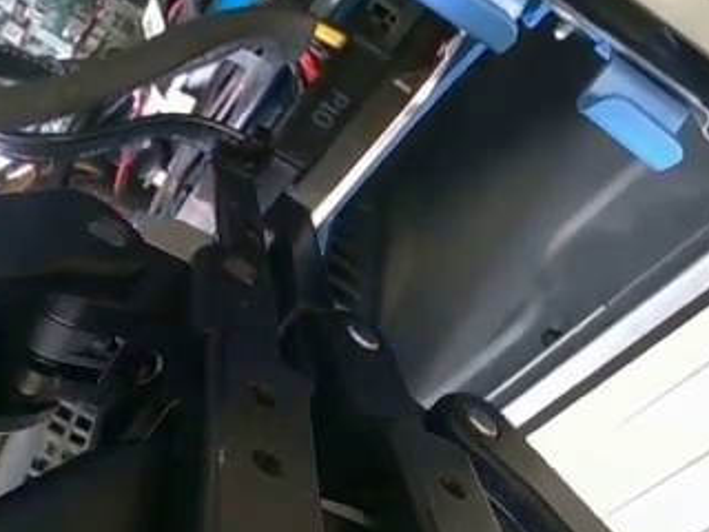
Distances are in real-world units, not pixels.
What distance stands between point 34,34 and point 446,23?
194mm

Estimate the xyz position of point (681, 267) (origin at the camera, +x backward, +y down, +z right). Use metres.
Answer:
(-0.146, 0.000, 0.050)

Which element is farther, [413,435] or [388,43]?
[388,43]

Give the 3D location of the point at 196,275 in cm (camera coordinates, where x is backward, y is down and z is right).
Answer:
(-11.5, 0.1, -2.1)

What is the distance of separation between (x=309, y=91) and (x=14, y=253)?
0.200 ft

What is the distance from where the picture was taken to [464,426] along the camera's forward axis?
4.63 inches

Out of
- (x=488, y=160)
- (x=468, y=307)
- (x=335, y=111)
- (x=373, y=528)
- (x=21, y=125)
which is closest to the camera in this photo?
(x=373, y=528)

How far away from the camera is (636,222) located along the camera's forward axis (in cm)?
16.6

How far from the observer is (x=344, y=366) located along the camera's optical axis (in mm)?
114

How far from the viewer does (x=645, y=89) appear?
0.457 feet

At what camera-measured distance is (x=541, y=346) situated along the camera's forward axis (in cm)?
16.9

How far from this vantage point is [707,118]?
143 mm

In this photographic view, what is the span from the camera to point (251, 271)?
4.68 inches

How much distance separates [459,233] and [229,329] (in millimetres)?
137

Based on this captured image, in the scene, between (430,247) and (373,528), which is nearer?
(373,528)

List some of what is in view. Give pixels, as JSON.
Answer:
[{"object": "black wire", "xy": [47, 89]}]

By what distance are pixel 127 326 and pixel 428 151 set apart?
7.45 inches

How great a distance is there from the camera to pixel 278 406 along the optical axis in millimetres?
93
